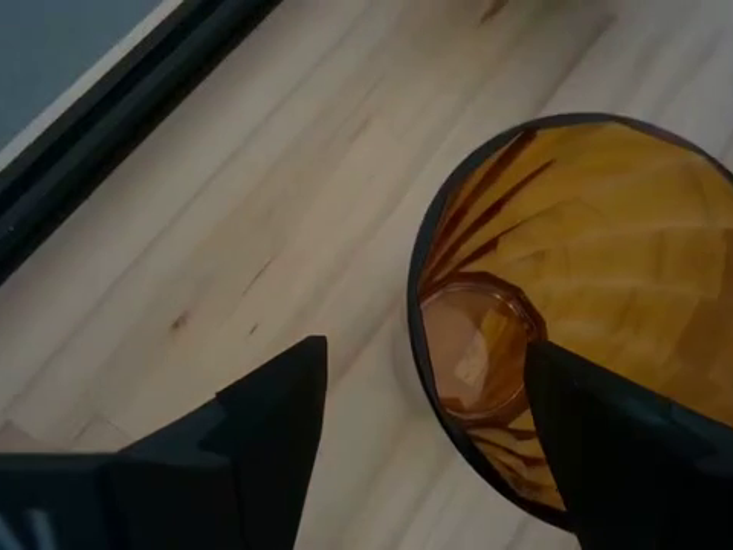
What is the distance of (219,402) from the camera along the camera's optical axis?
74mm

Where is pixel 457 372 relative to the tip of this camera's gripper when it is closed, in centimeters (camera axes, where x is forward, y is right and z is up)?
(6.8, 1.8, -1.5)

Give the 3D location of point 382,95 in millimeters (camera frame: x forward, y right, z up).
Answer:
(197, 7, 72)

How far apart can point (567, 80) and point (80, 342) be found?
213 millimetres

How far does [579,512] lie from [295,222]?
0.441 feet

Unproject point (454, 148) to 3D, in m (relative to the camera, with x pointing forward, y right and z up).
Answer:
(0.195, 0.035, 0.050)

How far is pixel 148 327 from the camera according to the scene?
0.571 feet

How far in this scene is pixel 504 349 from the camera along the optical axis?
17.9 centimetres

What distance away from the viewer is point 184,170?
0.607 feet

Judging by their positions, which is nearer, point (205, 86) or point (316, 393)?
point (316, 393)

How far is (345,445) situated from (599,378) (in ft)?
0.355

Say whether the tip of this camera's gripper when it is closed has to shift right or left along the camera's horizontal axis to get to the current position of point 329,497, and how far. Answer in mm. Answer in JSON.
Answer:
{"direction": "left", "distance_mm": 28}

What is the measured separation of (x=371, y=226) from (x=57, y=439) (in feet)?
0.421

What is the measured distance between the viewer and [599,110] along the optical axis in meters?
0.203

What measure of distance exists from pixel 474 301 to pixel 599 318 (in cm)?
4.9

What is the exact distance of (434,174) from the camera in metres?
0.192

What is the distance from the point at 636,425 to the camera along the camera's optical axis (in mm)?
67

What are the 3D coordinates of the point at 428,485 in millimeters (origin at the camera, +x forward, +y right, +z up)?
(170, 22, -73)

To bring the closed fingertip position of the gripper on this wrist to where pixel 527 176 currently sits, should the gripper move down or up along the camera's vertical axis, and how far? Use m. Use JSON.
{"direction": "up", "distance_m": 0.057}

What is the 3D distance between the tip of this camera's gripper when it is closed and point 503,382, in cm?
7.9

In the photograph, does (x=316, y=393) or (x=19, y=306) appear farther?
(x=19, y=306)

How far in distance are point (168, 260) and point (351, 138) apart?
8.2 cm

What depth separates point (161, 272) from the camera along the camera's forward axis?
7.01 inches

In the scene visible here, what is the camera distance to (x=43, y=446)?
0.543 ft
